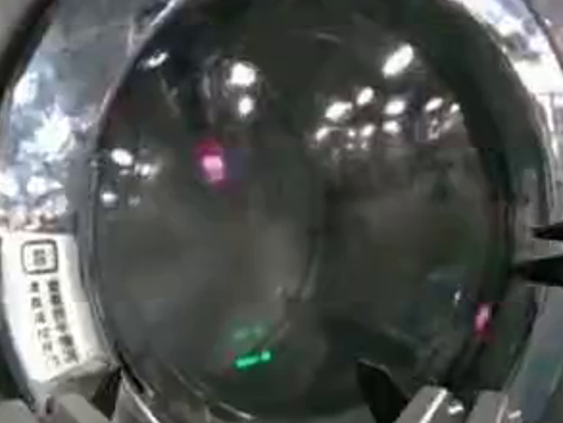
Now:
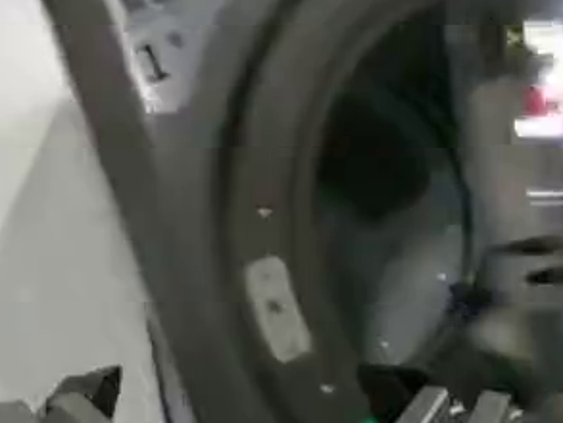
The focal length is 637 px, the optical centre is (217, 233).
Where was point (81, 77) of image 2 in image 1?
out of view
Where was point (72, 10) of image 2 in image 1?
out of view
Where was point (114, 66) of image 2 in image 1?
out of view
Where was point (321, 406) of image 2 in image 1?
hidden
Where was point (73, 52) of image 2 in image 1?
out of view
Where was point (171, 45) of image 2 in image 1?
out of view
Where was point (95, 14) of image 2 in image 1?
out of view
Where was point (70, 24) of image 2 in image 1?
out of view
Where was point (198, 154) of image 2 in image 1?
out of view
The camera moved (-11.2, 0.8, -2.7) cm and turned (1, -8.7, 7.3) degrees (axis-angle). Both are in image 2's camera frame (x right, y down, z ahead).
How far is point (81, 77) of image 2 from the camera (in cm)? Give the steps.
In image 1: out of view, so can't triangulate
Depth: about 50.7 cm
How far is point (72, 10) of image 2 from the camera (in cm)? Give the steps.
In image 1: out of view, so can't triangulate
Depth: about 50.0 cm
